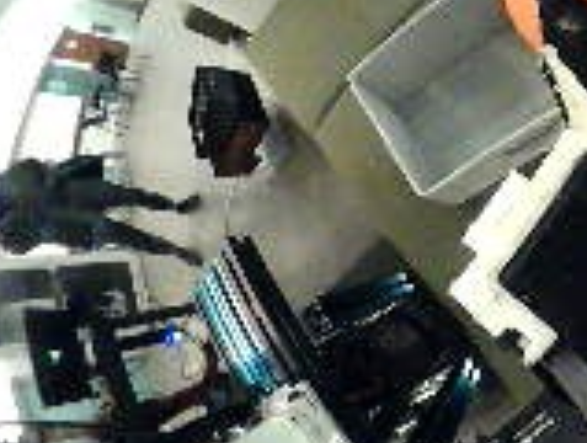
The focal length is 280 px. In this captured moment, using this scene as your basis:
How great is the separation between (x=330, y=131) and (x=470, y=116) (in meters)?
0.354

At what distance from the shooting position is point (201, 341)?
1466mm

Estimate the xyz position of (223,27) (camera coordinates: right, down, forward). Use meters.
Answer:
(-0.611, -1.401, 1.859)

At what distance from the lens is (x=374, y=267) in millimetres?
694

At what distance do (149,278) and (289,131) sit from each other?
2.872 metres

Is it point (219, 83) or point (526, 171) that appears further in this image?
point (219, 83)

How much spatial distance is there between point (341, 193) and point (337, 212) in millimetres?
87

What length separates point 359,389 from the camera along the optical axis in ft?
2.048

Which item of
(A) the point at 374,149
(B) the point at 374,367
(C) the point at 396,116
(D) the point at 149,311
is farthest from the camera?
(D) the point at 149,311

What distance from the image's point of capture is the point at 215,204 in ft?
6.811

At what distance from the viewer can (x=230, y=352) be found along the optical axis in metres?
0.460

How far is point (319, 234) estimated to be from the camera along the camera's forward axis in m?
1.343

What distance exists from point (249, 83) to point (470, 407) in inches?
62.86

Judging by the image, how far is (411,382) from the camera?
23.47 inches

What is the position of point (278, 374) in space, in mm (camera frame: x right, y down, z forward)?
(-33, 219, 374)

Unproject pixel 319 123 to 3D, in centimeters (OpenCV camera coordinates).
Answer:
(5.7, -25.7, 71.7)

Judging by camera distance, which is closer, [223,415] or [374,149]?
[223,415]

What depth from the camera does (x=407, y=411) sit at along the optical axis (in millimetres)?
591

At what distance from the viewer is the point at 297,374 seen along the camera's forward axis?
1.118ft

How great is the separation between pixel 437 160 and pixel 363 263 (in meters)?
0.362

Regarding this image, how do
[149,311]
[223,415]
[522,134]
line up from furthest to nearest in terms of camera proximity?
[149,311] > [223,415] > [522,134]

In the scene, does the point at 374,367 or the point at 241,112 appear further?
the point at 241,112

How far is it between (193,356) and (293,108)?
1.395 metres
